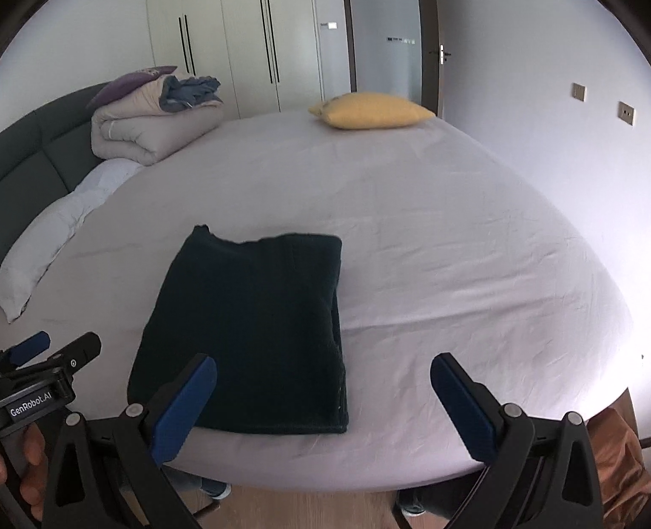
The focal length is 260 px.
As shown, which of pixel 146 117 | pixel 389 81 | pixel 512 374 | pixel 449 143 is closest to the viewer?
pixel 512 374

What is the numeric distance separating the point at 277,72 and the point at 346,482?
2539 millimetres

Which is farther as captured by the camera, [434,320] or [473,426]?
[434,320]

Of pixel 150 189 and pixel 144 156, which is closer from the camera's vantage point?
pixel 150 189

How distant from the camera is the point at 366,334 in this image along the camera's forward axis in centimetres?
25.2

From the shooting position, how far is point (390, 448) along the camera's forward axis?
16.5cm

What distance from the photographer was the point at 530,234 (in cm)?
34.5

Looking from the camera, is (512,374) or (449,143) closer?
(512,374)

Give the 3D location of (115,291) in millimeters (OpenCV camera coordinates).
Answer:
(-371, 41, 344)

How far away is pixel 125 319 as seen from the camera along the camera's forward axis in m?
0.294

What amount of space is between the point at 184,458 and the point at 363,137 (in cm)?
90.1

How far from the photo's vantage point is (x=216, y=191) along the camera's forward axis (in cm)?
57.0

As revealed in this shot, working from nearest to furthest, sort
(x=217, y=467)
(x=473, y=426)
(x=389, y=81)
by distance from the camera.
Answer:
(x=473, y=426)
(x=217, y=467)
(x=389, y=81)

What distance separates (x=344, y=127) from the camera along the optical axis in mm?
807

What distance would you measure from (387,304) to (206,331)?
0.632 ft

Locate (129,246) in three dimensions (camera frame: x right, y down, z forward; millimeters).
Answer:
(-427, -47, 447)

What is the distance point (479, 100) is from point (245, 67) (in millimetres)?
1955

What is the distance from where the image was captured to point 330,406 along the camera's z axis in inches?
6.73

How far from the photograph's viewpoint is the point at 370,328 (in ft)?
0.844

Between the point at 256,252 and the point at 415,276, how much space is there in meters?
0.197

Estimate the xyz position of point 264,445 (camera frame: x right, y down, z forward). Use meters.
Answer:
(-0.051, 0.150, 0.173)

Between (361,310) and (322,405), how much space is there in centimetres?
12.4

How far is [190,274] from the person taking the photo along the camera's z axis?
28.4cm
